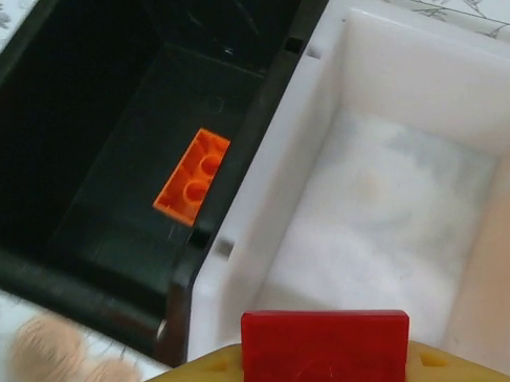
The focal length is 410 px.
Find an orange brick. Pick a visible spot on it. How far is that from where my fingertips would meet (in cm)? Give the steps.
Where the fingertips would meet: at (321, 364), depth ≈ 9.3 cm
Orange brick: at (192, 173), depth ≈ 21.7 cm
Forward = object depth - fingertip depth = 21.7 - 9.3 = 12.4 cm
Right of the fingertips ≈ -6.7 cm
Down from the fingertips ≈ -5.5 cm
Total distance = √(forward² + right² + down²) = √(12.4² + (-6.7)² + (-5.5)²) = 15.1 cm
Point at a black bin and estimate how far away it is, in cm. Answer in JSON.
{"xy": [71, 282], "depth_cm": 18.0}
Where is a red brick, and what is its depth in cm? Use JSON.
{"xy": [325, 367], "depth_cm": 6.9}
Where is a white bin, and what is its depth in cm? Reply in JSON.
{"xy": [449, 57], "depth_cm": 18.4}
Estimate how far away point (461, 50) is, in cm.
17.9
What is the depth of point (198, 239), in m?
0.149
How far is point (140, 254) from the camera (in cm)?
22.3
